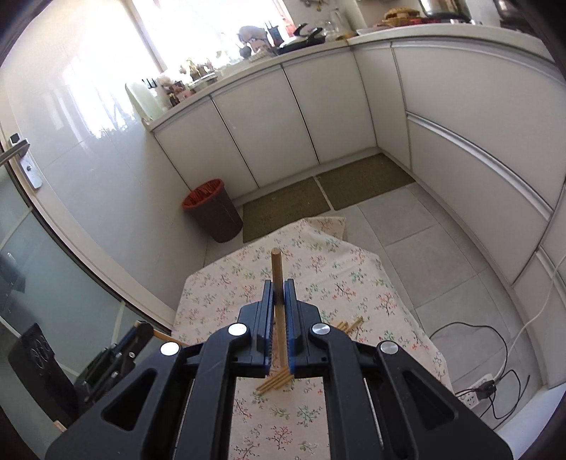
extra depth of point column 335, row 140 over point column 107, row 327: 31.6 inches
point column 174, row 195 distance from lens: 43.6 inches
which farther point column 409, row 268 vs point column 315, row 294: Point column 409, row 268
